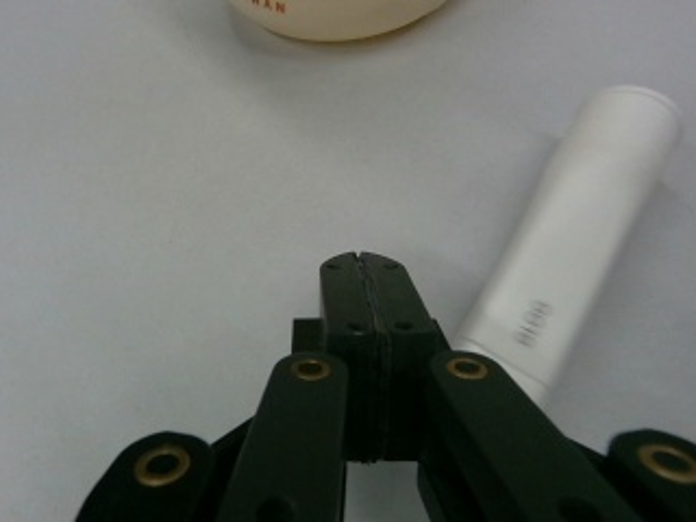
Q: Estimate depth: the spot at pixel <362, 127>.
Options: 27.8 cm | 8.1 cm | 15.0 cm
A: 15.0 cm
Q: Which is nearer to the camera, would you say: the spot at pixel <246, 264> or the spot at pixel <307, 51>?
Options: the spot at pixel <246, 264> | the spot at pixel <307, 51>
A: the spot at pixel <246, 264>
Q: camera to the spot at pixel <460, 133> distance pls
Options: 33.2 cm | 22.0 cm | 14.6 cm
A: 14.6 cm
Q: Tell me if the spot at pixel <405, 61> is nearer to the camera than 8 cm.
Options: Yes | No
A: No
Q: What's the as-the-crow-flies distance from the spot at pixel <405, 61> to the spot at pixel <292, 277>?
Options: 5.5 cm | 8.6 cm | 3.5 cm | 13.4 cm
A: 8.6 cm
